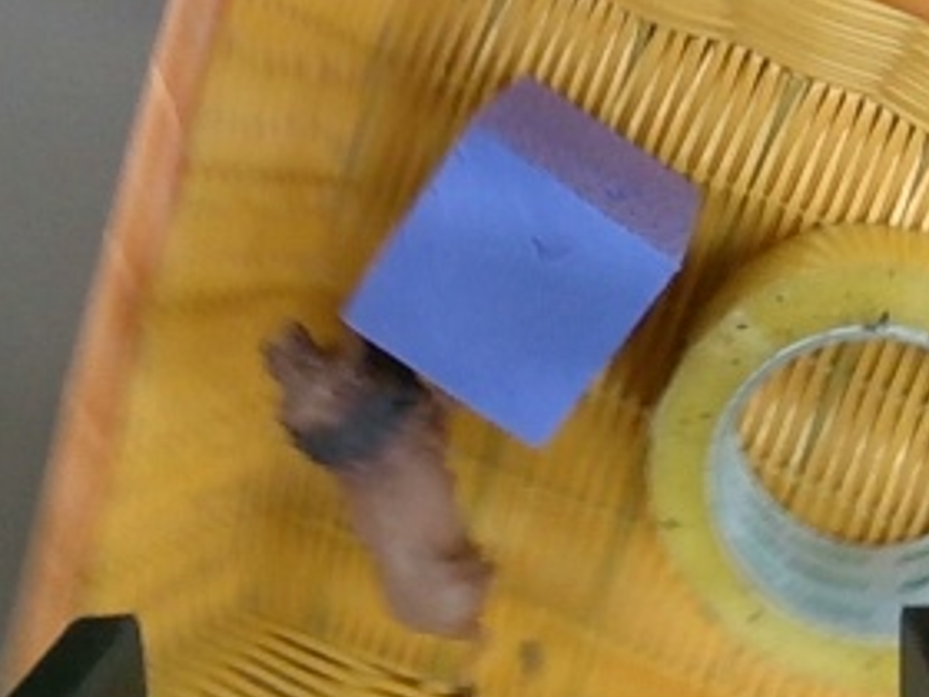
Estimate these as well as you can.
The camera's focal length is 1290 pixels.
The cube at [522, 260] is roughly 5.9 cm across.
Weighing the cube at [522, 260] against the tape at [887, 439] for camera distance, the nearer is the cube.
